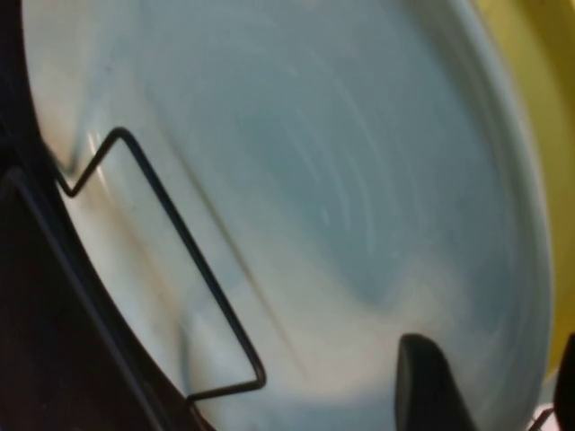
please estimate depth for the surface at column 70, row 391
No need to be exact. roughly 24 centimetres
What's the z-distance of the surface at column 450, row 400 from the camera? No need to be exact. roughly 9 centimetres
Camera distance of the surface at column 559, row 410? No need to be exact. roughly 12 centimetres
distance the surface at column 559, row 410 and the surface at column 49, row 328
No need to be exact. roughly 21 centimetres
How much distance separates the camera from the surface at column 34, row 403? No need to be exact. roughly 23 centimetres
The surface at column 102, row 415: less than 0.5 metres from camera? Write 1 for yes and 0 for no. 1
